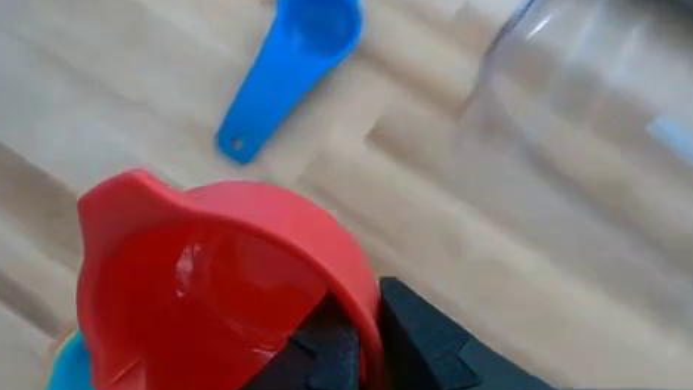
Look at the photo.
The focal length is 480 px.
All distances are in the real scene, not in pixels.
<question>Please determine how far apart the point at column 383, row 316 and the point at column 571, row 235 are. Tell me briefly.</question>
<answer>Looks like 0.267 m.</answer>
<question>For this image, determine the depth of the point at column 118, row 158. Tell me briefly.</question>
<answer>Roughly 0.317 m from the viewpoint.</answer>
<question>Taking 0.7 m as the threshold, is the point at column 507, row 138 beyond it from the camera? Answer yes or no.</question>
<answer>No</answer>
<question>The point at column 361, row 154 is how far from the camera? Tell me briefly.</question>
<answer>The point at column 361, row 154 sits about 0.321 m away.</answer>
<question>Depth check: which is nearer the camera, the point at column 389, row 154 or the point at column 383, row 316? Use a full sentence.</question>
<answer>The point at column 383, row 316 is closer to the camera.</answer>
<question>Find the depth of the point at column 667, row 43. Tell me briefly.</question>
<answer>It's 0.331 m away.</answer>
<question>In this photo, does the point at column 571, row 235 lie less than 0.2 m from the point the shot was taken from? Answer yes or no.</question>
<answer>No</answer>
